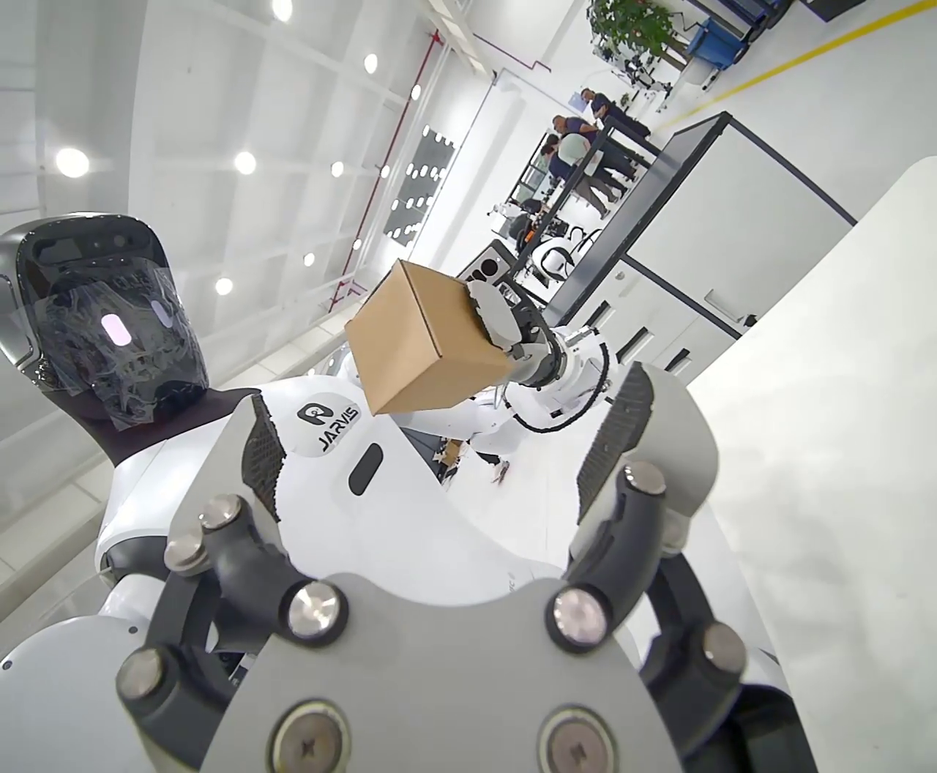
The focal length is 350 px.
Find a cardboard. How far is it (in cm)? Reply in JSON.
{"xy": [418, 339], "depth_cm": 22.1}
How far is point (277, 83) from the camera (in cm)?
390.1
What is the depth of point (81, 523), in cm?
323.4
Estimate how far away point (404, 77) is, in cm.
593.5
